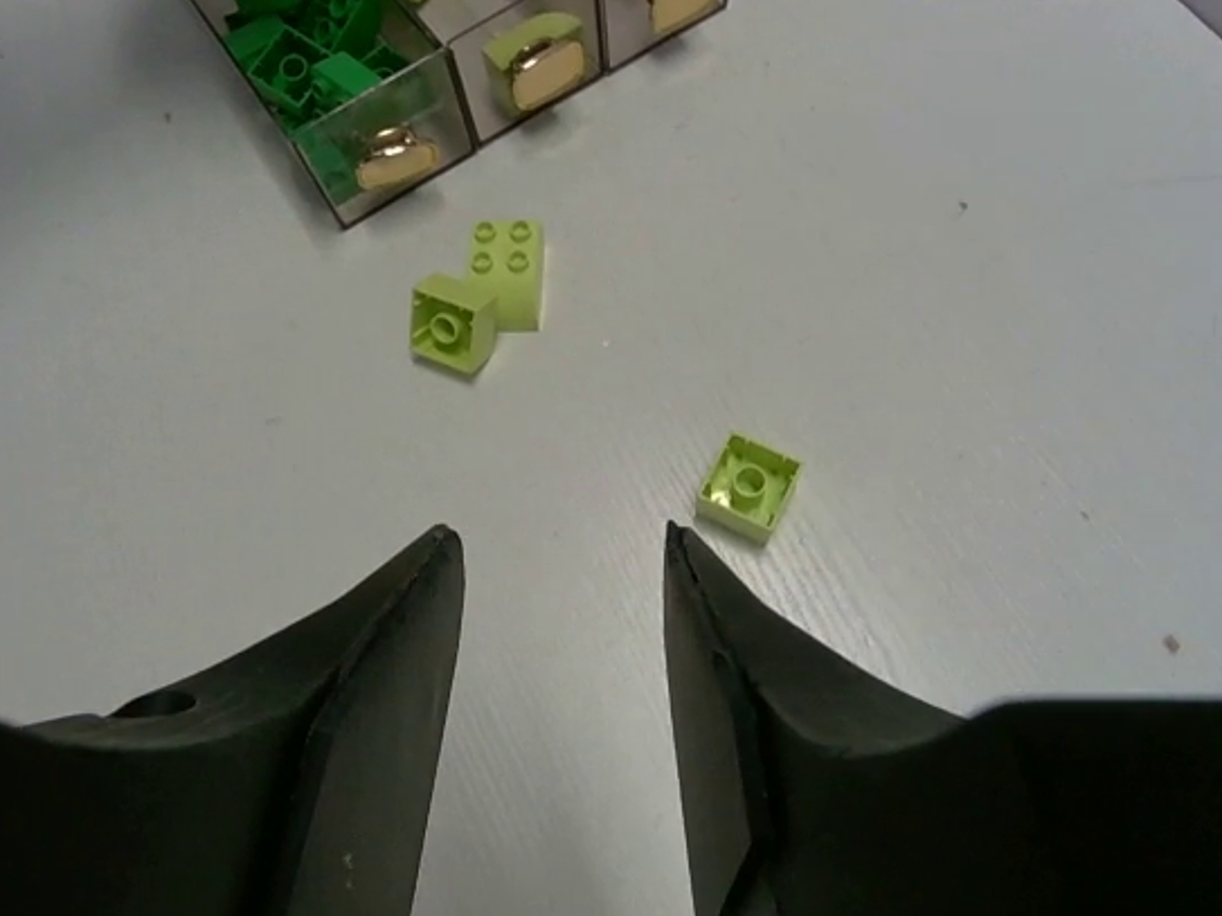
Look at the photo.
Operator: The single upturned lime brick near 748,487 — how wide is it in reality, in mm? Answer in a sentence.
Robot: The single upturned lime brick near 748,487 is roughly 33 millimeters across.
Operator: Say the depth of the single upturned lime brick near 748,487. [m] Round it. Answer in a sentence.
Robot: The single upturned lime brick near 748,487 sits 0.35 meters from the camera.
